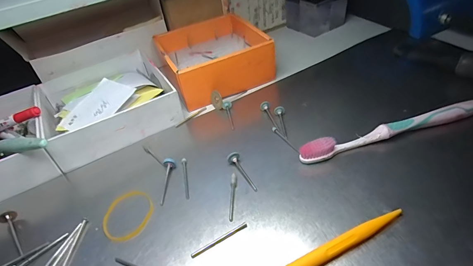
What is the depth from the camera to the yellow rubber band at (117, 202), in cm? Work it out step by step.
Edges: (104, 216), (151, 216)
Real size across the view: about 3.8 cm
Size in the image = 151 - 104 = 47 px
Focal length: about 300 px
Distance = focal length * real size / size in the image = 300 * 3.8 / 47 = 24.3 cm
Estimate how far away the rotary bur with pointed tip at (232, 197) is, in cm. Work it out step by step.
Edges: (234, 173), (230, 222)
Real size across the view: about 3.9 cm
Size in the image = sqrt((234 - 230)^2 + (222 - 173)^2) = 49 px
Distance = focal length * real size / size in the image = 300 * 3.9 / 49 = 23.9 cm
